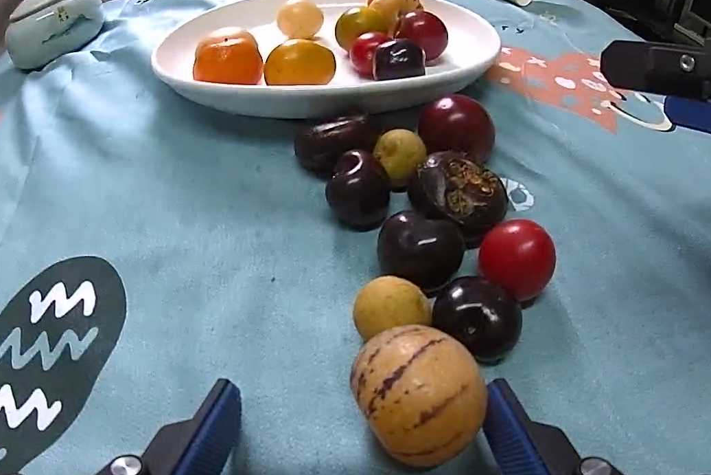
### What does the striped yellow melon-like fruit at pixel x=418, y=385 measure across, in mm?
32 mm

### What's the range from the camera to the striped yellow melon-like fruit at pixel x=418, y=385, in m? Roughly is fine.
0.10 m

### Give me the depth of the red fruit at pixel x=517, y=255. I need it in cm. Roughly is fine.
15 cm

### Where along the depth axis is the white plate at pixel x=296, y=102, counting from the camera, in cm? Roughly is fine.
20 cm

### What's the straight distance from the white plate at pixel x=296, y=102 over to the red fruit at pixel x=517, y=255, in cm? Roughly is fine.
13 cm

